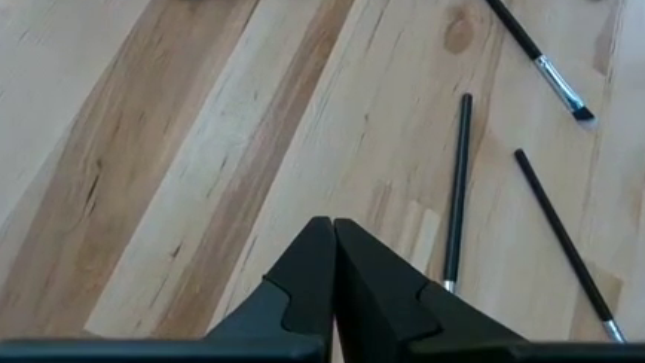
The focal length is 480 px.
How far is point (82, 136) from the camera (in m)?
0.20
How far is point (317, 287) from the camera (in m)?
0.07
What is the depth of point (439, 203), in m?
0.25
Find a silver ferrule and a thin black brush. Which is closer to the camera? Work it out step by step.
Silver ferrule: at (566, 94), depth: about 29.4 cm
Thin black brush: at (577, 262), depth: about 26.6 cm
Depths: 26.6 < 29.4
Closer: thin black brush
